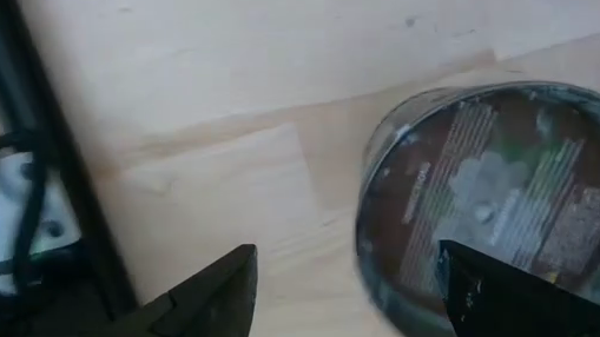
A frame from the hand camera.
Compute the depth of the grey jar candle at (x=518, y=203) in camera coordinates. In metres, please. 0.102 m
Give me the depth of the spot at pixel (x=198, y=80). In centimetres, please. 19.1 cm
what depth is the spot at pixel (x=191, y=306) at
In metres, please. 0.067 m
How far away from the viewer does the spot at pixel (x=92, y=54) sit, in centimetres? 19.8 cm
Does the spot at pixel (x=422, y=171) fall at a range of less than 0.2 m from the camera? yes
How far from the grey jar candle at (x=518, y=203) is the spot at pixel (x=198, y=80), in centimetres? 15.1 cm
